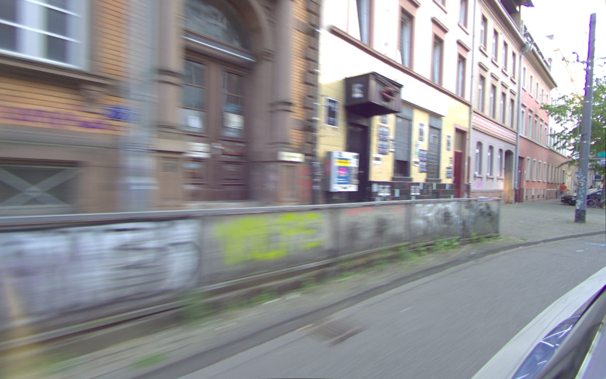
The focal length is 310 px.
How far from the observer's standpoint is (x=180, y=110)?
628 centimetres

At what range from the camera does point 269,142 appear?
280 inches

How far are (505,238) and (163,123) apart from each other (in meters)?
8.43

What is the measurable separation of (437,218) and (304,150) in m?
3.42

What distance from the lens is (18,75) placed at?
4211mm

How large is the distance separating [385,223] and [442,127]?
32.9 ft

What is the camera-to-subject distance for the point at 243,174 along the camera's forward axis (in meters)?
7.32

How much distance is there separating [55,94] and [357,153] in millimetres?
7500

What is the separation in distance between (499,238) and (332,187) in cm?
440

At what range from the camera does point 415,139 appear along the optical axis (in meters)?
12.0

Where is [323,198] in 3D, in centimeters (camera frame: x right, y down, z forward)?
(65, 30, 807)

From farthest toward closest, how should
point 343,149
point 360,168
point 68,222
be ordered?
point 360,168 > point 343,149 > point 68,222

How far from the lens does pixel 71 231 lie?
7.86 feet

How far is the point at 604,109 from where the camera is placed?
22.1 meters

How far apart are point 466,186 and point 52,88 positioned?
659 inches

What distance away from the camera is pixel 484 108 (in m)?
17.6

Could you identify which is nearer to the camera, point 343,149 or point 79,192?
point 79,192

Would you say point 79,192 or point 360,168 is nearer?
point 79,192

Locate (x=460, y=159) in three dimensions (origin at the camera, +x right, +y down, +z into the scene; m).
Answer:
(8.08, -1.28, 15.70)

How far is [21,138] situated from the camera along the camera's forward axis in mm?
4119

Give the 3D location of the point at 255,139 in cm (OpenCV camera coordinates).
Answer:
(-102, -104, 731)

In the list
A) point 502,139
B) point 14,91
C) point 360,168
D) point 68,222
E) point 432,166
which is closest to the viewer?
point 68,222

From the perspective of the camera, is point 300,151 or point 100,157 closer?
point 100,157
